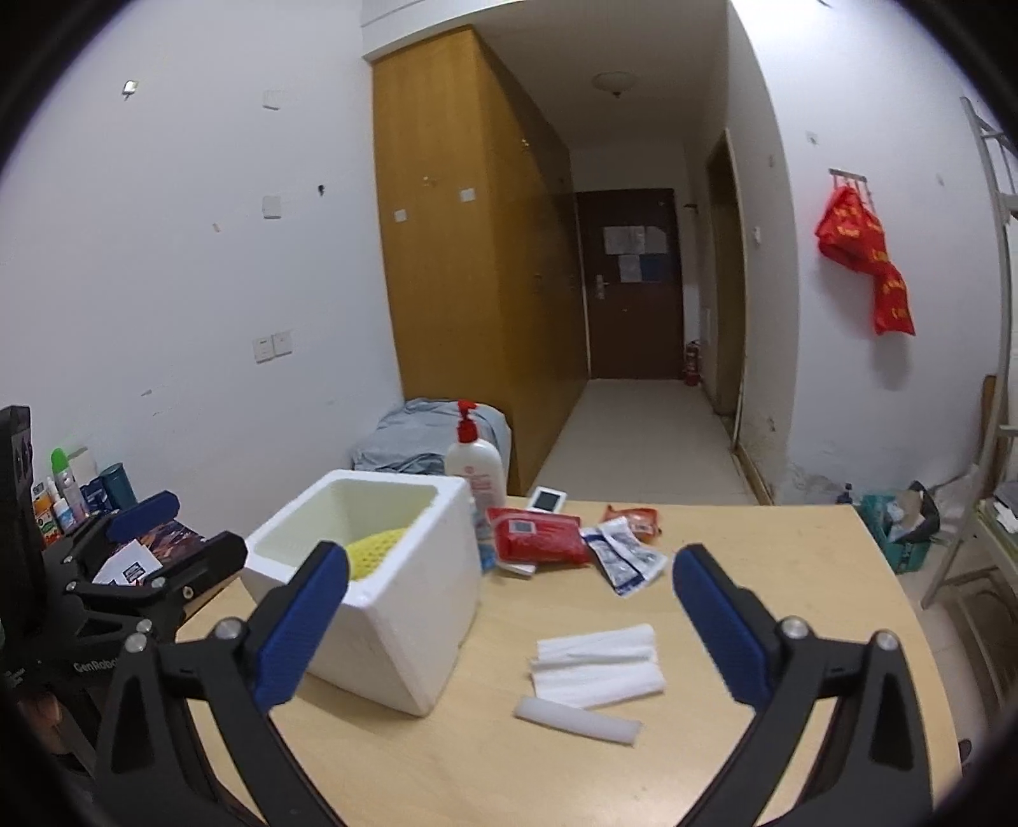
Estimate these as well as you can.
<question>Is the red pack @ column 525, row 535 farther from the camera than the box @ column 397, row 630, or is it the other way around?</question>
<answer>Probably the red pack.</answer>
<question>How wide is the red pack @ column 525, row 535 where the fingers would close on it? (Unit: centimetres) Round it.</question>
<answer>Probably around 6 cm.</answer>
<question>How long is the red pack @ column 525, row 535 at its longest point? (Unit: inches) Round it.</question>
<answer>close to 4 in</answer>
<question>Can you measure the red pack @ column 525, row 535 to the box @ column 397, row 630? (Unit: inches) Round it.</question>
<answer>It comes to 9 in.</answer>
